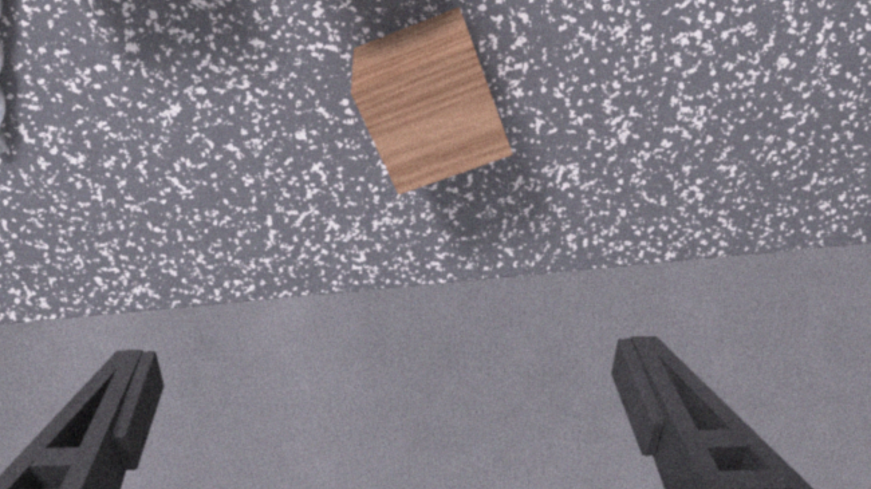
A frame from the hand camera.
Q1. Could you tell me how far to the left or right pixel (570, 217) is from the fingers? Report lengths in inches. No need to be exact. Count right as positive.
A1. +3

Q2. How far are you from the cube at (428, 102)? Measure from the fingertips. Report lengths in inches. No need to be exact.
A2. 4

Q3. fingers to pixel (381, 144) how far
Report lengths in inches. No need to be exact.
A3. 3

